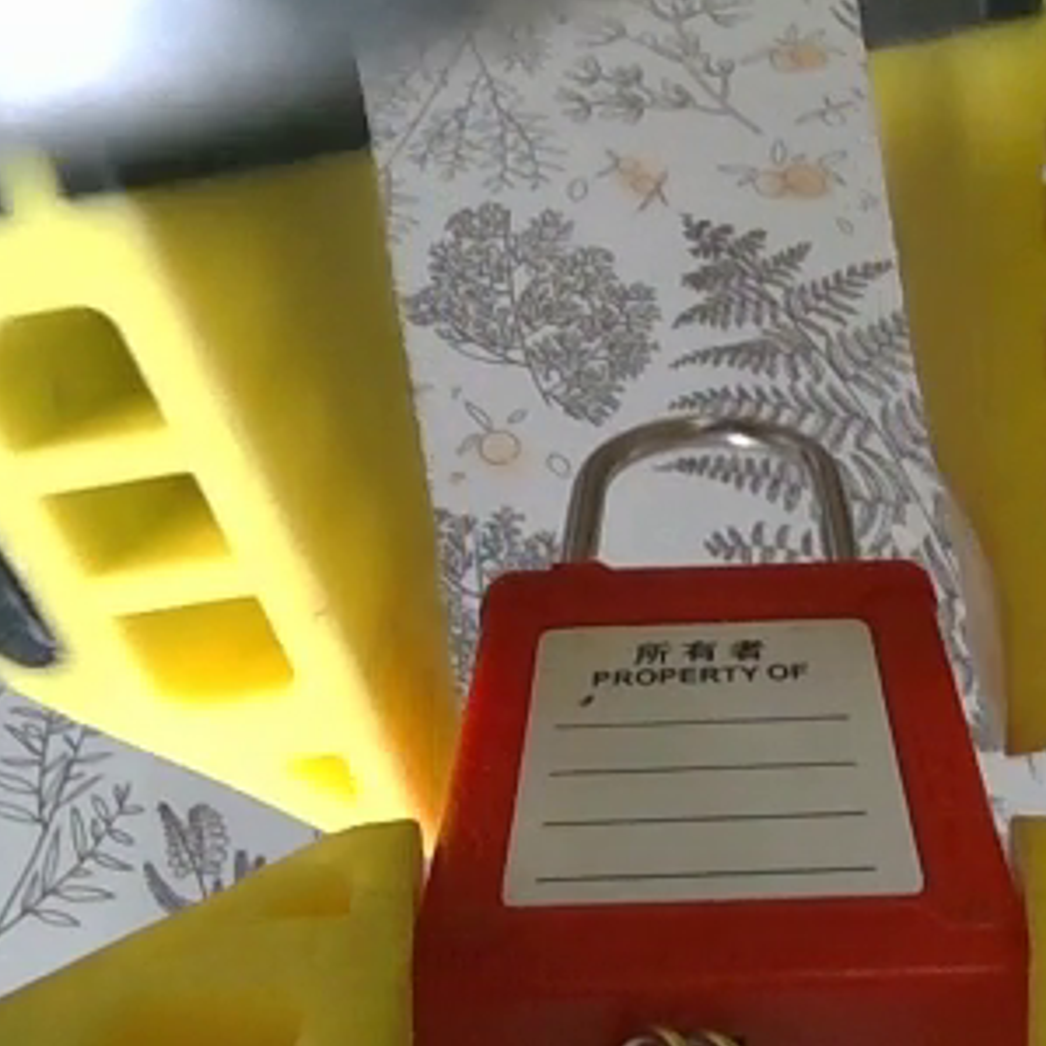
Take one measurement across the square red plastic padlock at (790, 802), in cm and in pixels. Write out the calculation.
Actual span ≈ 3.6 cm
Endpoints: (445, 812), (983, 797)
Span in pixels = √((983 - 445)² + (812 - 797)²) = 538 px
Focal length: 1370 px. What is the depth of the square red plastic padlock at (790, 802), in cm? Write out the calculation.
Distance from the camera = focal length · actual span / span in pixels = 1370 · 3.6 / 538 = 9.2 cm
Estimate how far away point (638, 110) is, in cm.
38.0
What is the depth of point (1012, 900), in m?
0.082
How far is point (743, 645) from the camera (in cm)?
10.7
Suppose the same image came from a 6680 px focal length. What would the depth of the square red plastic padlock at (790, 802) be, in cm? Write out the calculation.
Distance from the camera = focal length · actual span / span in pixels = 6680 · 3.6 / 538 = 44.7 cm
